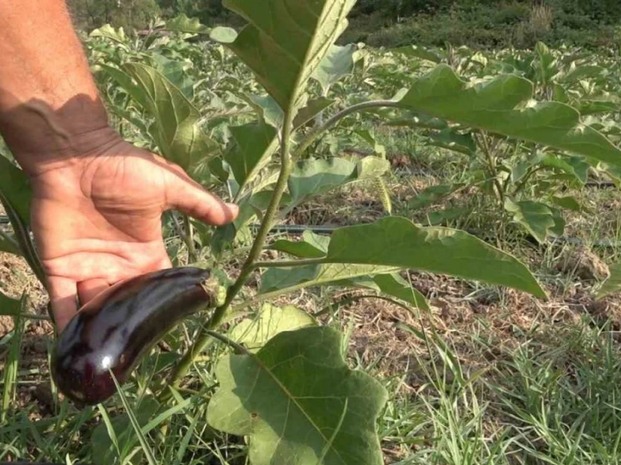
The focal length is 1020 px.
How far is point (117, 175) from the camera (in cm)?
87.2
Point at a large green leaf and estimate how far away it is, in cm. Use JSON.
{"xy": [510, 113], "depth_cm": 72.0}
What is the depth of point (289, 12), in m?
0.66
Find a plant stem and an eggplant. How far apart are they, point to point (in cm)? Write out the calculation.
Plant stem: pixel (251, 256), depth: about 78.7 cm
Eggplant: pixel (125, 329), depth: about 75.6 cm
Gap in the image plane: about 10.9 cm
Depth gap = 78.7 - 75.6 = 3.1 cm
Straight-line distance = sqrt(gap in the image plane^2 + depth gap^2) = sqrt(10.9^2 + 3.1^2) = 11.3 cm
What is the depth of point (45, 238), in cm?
88.3
